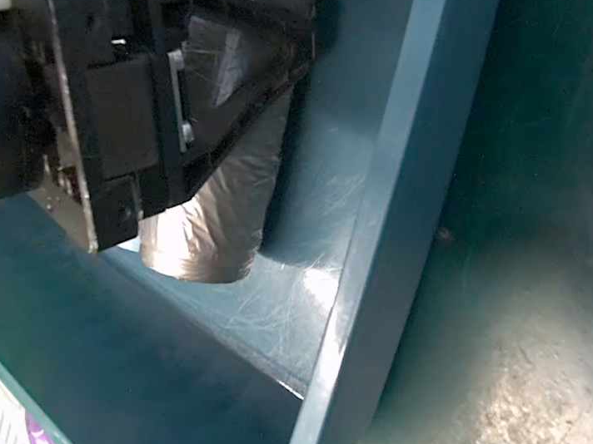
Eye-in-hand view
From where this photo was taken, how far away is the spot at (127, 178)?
Its depth is about 0.144 metres.
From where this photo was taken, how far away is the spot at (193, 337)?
Its depth is about 0.270 metres.
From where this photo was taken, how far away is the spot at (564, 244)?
Its depth is about 0.175 metres.
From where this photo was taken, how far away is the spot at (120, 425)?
Its depth is about 0.221 metres.
